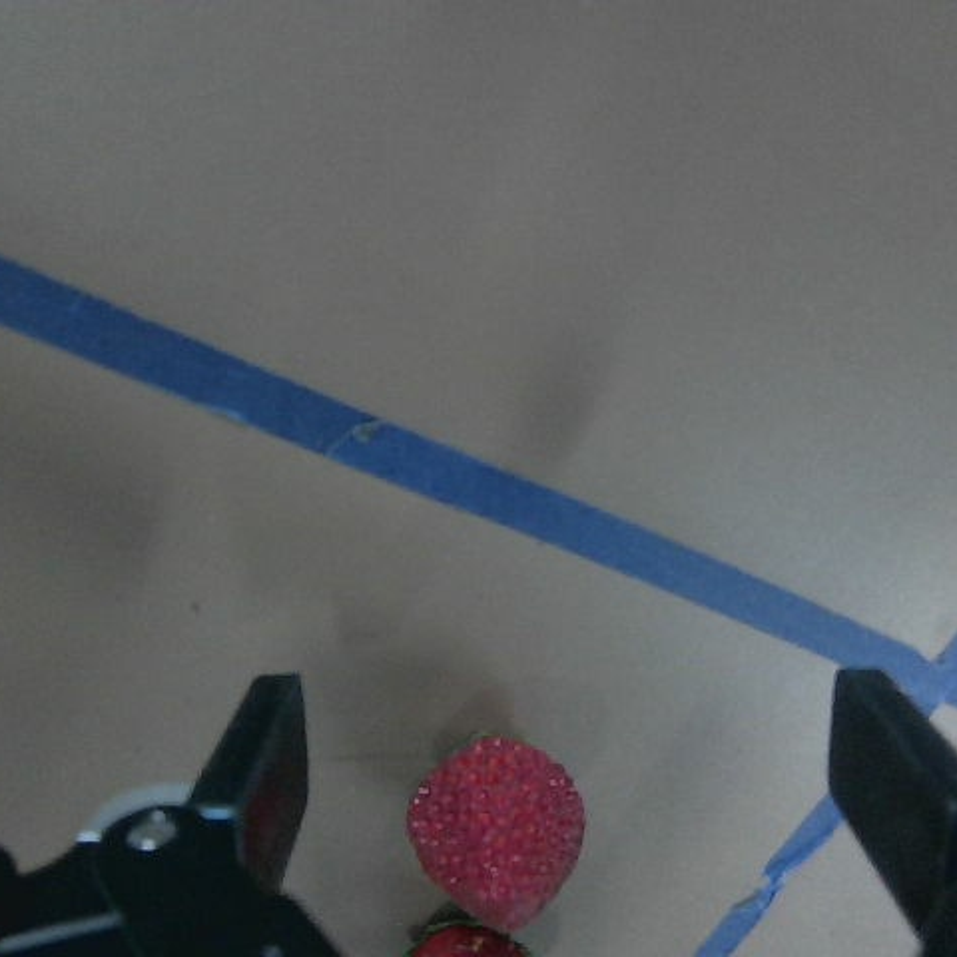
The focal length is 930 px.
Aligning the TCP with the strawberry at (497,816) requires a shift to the left.
